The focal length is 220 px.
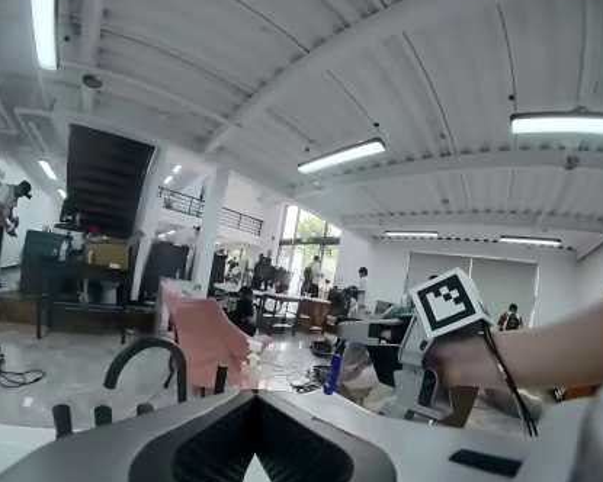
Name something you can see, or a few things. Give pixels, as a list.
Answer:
- ribbed ceiling carrying strip lights [48,6]

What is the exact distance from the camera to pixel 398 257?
557.0 centimetres

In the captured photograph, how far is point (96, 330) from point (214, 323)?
7.102ft

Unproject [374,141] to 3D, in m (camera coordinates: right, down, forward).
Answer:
(0.774, -1.041, 2.278)

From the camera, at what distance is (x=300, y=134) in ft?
9.272

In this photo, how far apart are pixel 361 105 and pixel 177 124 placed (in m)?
2.302

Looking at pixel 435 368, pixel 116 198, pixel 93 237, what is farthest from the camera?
pixel 116 198

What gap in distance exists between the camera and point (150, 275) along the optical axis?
2.622 meters

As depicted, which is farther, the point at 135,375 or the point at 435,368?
the point at 135,375

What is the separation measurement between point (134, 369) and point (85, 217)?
10.415 feet

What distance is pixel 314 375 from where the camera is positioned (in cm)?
234.1

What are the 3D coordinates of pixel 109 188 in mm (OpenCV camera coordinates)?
(-3167, -1060, 2855)

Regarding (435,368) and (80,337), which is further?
(80,337)

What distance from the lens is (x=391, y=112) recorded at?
221.6 centimetres

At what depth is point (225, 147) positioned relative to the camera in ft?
10.628

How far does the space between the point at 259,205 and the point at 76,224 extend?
4.575 metres

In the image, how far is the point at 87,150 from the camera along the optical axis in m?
2.294

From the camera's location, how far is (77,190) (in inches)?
99.89
